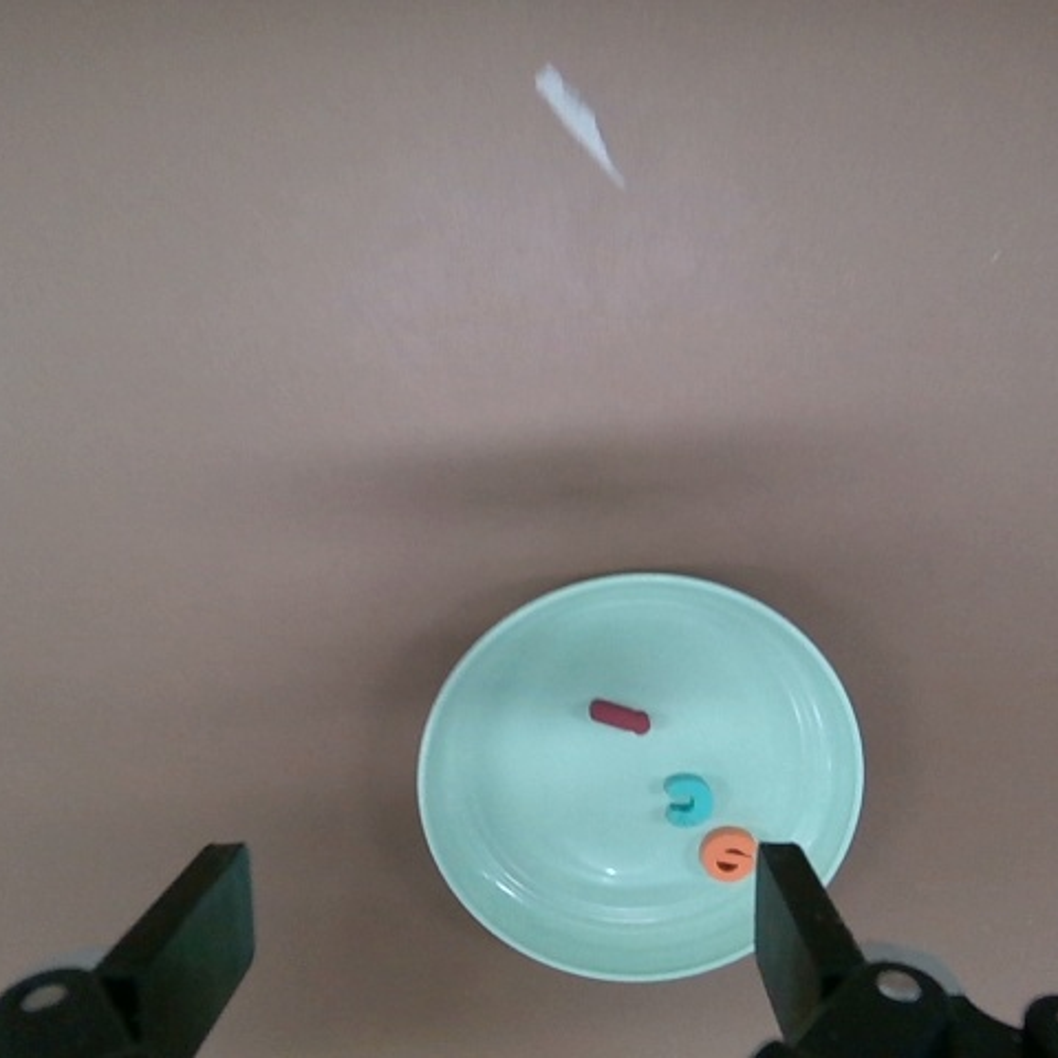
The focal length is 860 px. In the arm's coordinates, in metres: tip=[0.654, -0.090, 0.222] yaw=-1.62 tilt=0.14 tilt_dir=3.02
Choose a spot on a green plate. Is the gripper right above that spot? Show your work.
Green plate: at (512, 728)
Going straight down, the gripper lands at: (541, 564)
Offset right in the image ≈ -0.015 m
Offset up in the image ≈ -0.075 m
Image right, in the arm's axes = (cos(yaw), sin(yaw)) = (cos(-1.62), sin(-1.62)) = (-0.049, -0.999)
Image up, in the arm's axes = (-sin(yaw), cos(yaw)) = (0.999, -0.049)
Move = offset right · image right + offset up · image up = -0.015 · (-0.049, -0.999) + (-0.075) · (0.999, -0.049) = (-0.074, 0.019) m
New position = tip + move = (0.654, -0.090) + (-0.074, 0.019) = (0.580, -0.071) m
Length of the move = √((-0.074)² + 0.019²) = 0.076 m
Lined up (within 0.02 m)? 0.076 ≥ 0.02, so no
